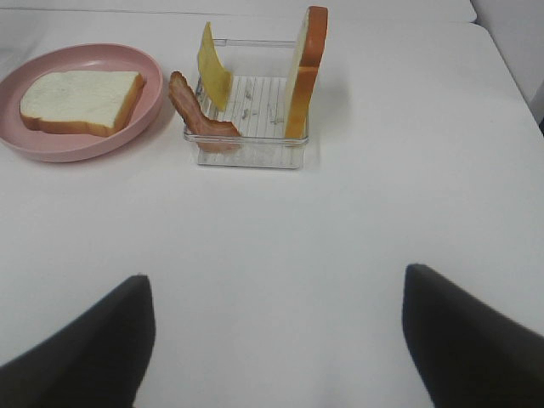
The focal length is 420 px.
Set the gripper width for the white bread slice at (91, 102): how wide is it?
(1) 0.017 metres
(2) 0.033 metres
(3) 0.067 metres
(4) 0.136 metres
(4)
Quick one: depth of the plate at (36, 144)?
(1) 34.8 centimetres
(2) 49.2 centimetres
(2)
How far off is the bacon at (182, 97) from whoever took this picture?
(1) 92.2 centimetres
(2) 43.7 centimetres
(2)
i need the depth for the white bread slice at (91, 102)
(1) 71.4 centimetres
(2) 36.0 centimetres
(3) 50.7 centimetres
(3)
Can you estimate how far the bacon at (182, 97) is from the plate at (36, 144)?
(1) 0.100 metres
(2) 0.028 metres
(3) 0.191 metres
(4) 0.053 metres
(3)
